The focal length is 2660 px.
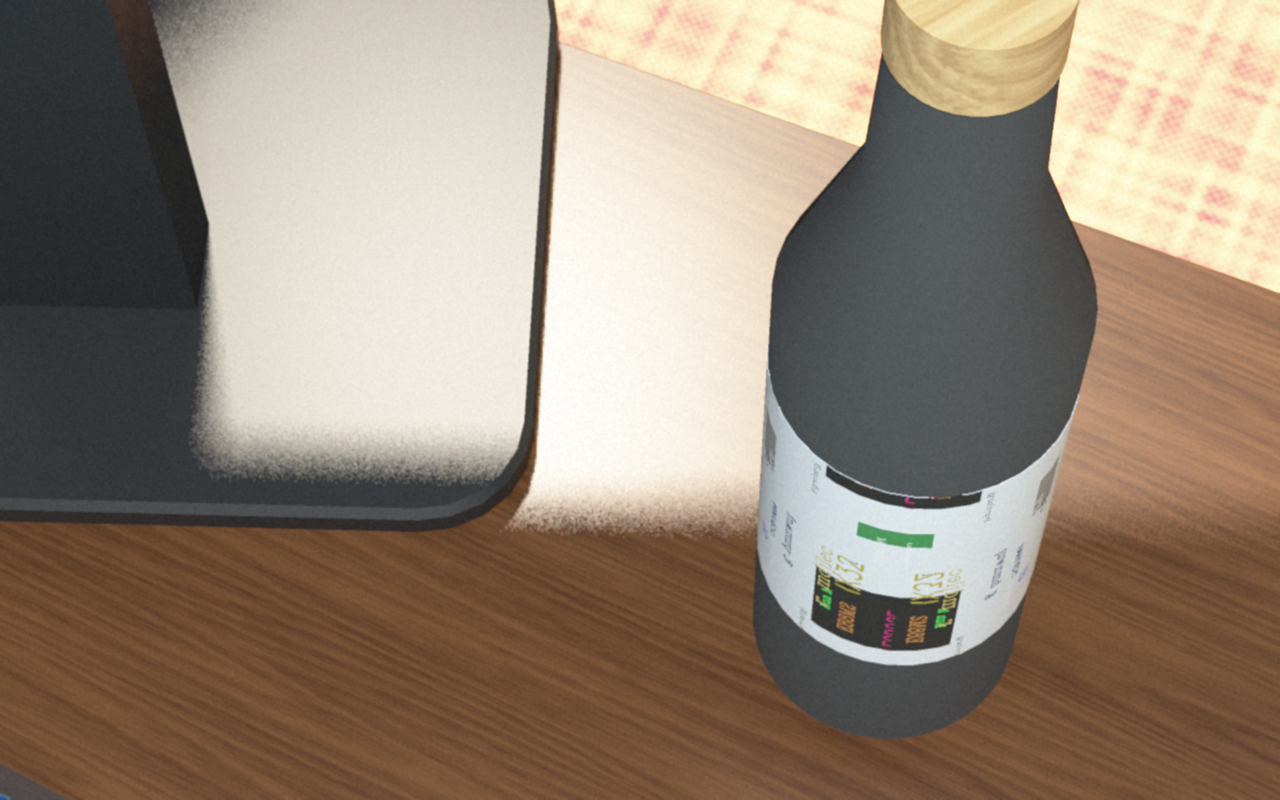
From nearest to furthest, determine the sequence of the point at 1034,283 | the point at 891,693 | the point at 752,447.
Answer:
the point at 1034,283 < the point at 891,693 < the point at 752,447

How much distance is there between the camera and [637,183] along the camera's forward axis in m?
0.670

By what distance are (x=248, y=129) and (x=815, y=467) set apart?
0.740ft

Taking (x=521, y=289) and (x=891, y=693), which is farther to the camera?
(x=521, y=289)

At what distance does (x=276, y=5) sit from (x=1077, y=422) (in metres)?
0.232

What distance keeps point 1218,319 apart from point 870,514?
0.585 ft

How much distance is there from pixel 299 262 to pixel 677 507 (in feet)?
0.365

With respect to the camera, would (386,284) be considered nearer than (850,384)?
No

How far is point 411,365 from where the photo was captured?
63.2 cm

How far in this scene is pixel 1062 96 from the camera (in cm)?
68.2

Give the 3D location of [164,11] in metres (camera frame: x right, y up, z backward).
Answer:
(-0.123, 0.100, -0.686)

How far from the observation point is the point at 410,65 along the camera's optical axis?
677 mm

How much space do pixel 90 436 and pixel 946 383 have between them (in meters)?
0.241

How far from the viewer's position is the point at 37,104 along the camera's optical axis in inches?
22.44

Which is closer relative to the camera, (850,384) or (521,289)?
(850,384)

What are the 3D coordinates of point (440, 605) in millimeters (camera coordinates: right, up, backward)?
(-46, -47, -612)

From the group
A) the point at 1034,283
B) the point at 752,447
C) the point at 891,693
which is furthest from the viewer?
the point at 752,447

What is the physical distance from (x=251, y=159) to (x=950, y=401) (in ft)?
0.831

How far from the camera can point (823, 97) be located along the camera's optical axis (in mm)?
682

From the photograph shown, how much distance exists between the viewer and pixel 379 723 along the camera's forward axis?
597mm

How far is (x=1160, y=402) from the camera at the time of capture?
636mm

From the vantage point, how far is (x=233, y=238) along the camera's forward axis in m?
0.651

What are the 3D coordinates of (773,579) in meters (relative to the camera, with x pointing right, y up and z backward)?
(0.028, -0.038, -0.562)
